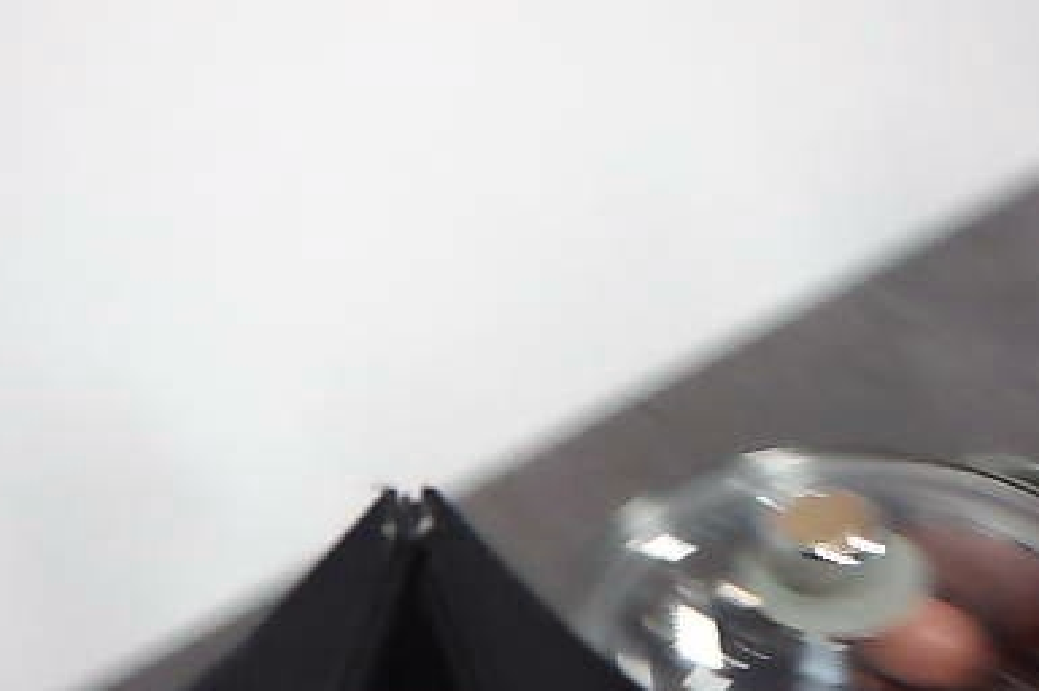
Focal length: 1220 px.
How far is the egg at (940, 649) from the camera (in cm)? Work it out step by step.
True span ≈ 4.4 cm
Edges: (897, 679), (978, 624)
Span in pixels = sqrt((978 - 897)^2 + (679 - 624)^2) = 98 px
Depth = focal length * true span / span in pixels = 1220 * 4.4 / 98 = 54.8 cm
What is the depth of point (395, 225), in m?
0.826
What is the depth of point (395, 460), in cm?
89.2
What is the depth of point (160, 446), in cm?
80.1
